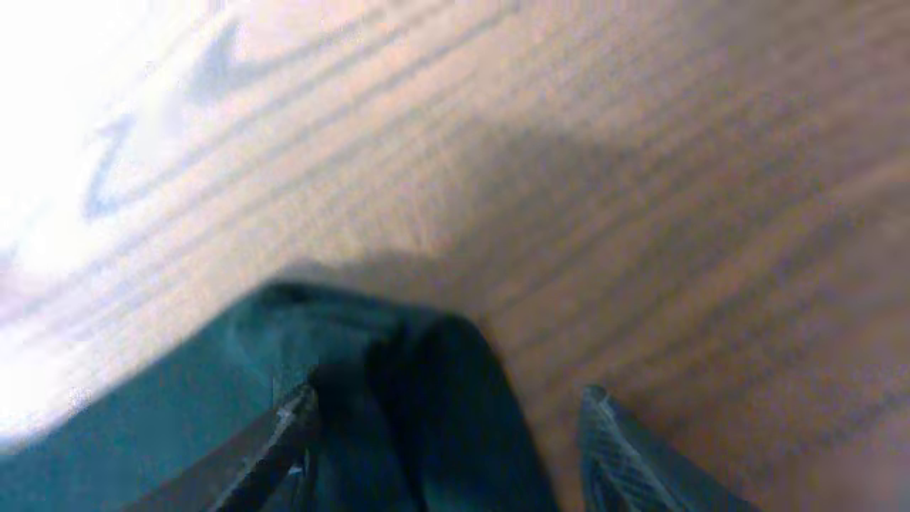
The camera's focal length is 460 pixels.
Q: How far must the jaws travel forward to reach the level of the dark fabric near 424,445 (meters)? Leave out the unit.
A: 0.010
